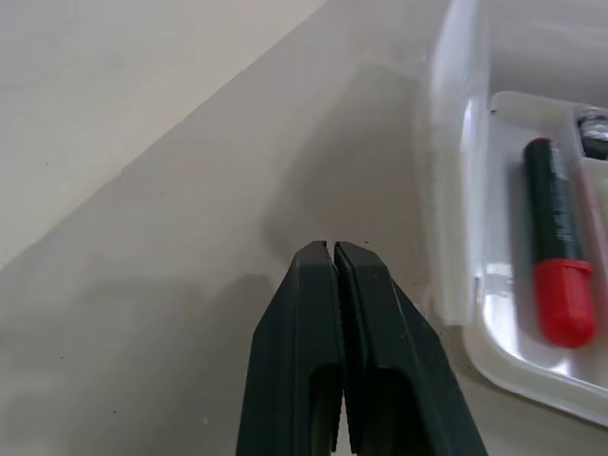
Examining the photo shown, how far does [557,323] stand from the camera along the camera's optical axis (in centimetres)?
12.9

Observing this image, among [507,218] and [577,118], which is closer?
[507,218]

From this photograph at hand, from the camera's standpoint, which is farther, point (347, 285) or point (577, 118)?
point (577, 118)

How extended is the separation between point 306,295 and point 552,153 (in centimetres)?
17.0

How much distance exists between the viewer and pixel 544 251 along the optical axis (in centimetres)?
14.5

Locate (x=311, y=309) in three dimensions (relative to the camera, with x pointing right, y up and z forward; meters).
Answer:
(0.001, -0.014, 0.065)

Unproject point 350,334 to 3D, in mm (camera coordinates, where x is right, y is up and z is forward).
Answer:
(8, -19, 67)

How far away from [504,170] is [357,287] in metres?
0.153

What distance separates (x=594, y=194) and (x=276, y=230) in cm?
14.4

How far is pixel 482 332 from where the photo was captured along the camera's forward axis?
114 millimetres

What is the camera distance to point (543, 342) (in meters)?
0.131

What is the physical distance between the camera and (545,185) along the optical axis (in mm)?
166

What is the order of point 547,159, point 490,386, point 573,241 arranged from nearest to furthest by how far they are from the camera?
1. point 490,386
2. point 573,241
3. point 547,159

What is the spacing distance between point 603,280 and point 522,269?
0.091ft

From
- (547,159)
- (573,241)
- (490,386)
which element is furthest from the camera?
(547,159)

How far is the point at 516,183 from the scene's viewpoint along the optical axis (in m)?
0.182

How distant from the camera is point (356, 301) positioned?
0.068 metres

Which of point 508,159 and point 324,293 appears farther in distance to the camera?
point 508,159

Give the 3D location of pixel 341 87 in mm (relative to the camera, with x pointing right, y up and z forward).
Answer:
(23, 87, 229)

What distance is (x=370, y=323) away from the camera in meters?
0.063

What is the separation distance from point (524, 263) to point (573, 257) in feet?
0.056

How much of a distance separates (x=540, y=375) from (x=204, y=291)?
4.27 inches

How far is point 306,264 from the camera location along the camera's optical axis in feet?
0.251
